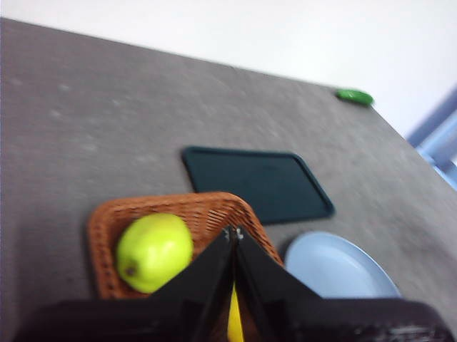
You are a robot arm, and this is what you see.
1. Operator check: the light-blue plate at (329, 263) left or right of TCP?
The answer is right.
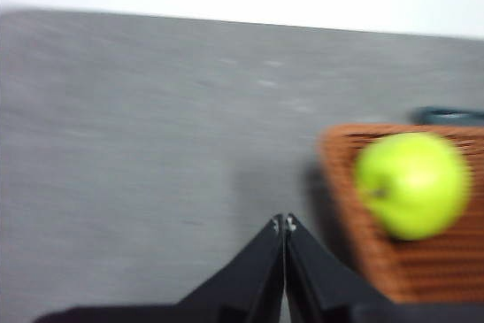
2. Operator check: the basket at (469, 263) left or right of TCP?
The answer is right.
